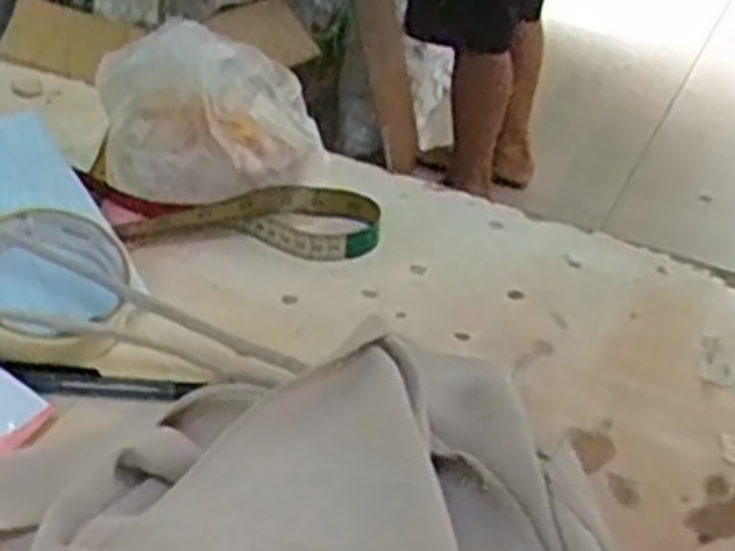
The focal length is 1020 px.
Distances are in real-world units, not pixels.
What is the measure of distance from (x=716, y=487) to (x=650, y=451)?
3.1cm

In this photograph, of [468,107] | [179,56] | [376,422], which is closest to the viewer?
[376,422]

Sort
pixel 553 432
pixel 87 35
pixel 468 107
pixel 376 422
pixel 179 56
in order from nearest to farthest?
pixel 376 422 → pixel 553 432 → pixel 179 56 → pixel 87 35 → pixel 468 107

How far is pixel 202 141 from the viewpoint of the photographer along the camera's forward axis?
57.8 cm

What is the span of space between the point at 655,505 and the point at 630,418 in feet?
0.178

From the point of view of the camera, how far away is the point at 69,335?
48.0 centimetres

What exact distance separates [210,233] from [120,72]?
0.111 m

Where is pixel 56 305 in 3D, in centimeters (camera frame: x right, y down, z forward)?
(-15.7, 1.5, 50.7)

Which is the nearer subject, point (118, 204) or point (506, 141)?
point (118, 204)

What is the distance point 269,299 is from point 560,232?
19.0 cm

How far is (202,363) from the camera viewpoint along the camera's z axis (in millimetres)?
490

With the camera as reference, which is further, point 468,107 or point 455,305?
point 468,107

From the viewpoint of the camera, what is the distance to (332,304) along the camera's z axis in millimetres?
565

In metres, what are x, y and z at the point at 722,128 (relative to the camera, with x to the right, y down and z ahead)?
(0.837, -0.348, 2.509)

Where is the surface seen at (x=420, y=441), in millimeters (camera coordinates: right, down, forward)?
(21, 65, 405)

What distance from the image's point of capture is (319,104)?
228.0 cm

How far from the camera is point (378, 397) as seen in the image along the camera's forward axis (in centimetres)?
42.7

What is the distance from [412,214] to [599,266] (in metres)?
0.117

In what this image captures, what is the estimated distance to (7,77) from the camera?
2.529ft

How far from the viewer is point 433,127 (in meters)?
2.306

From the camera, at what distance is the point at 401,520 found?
36.1 cm

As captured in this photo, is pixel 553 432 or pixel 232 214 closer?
pixel 553 432
